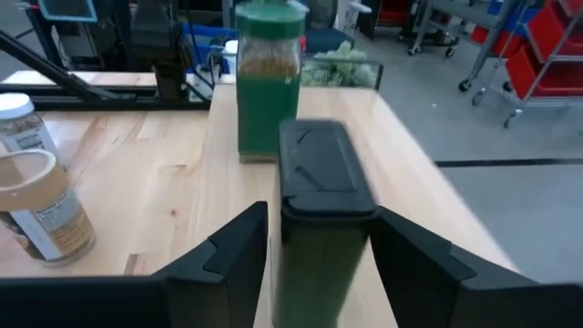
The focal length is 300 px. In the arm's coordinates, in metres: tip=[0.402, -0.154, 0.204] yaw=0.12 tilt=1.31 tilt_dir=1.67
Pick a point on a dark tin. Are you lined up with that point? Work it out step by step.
Dark tin: at (323, 182)
Going straight down, the gripper lands at: (321, 215)
Error right in the image: about -0.001 m
Error up in the image: about -0.001 m
Image right, in the arm's axes = (cos(yaw), sin(yaw)) = (cos(0.12), sin(0.12)) = (0.993, 0.120)
Image up, in the arm's axes = (-sin(yaw), cos(yaw)) = (-0.120, 0.993)
Move = error right * image right + error up * image up = -0.001 * (0.993, 0.120) + (-0.001) * (-0.120, 0.993) = (-0.001, -0.001) m
New position = tip + move = (0.402, -0.154) + (-0.001, -0.001) = (0.401, -0.155) m
Distance to move = sqrt((-0.001)^2 + (-0.001)^2) = 0.001 m
Lined up (within 0.02 m)? 0.001 < 0.02, so yes
